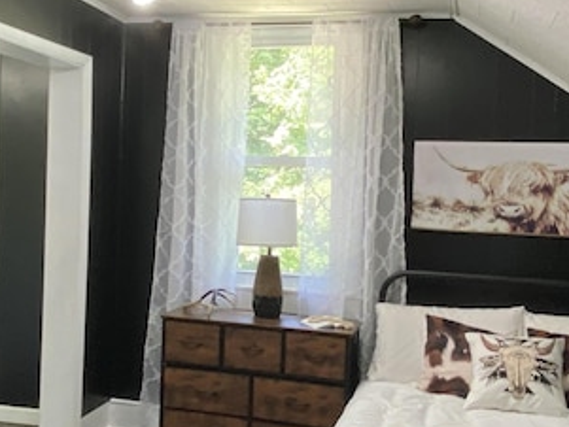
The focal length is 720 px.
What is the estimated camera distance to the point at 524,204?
137 inches

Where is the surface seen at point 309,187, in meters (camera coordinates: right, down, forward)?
(0.12, -0.13, 3.70)

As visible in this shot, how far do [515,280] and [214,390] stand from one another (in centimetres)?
152

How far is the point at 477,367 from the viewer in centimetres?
306

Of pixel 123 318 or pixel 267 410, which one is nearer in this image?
pixel 267 410

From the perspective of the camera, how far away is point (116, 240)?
400 centimetres

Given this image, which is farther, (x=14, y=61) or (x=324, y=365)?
(x=14, y=61)

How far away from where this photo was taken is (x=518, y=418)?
2.83m

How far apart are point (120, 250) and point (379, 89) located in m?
1.67

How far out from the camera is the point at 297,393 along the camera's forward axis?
334 cm

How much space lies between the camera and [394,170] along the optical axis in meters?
3.60

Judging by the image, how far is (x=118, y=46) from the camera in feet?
12.9

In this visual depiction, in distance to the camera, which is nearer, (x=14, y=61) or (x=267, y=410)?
(x=267, y=410)

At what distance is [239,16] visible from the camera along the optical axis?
3740 millimetres

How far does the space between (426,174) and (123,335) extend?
1.88 m

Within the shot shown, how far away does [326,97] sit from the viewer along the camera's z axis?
3644 millimetres

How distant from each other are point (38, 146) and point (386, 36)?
1.99m

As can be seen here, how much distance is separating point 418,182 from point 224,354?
127 centimetres

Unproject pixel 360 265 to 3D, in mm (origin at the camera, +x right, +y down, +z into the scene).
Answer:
(374, 259, 3606)

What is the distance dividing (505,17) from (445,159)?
2.69 feet

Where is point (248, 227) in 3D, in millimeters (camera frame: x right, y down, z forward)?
(-176, 69, 3499)
